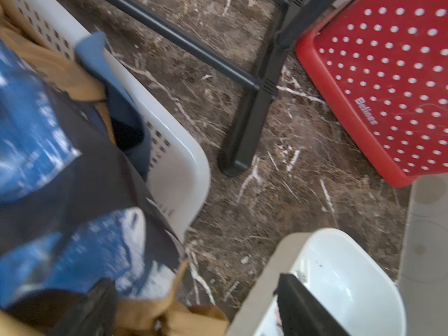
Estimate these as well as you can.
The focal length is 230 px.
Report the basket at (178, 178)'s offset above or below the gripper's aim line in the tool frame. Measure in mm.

Down 24 mm.

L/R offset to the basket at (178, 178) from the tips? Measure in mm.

Left 18 mm.

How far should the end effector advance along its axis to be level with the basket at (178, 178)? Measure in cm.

11.6 cm.

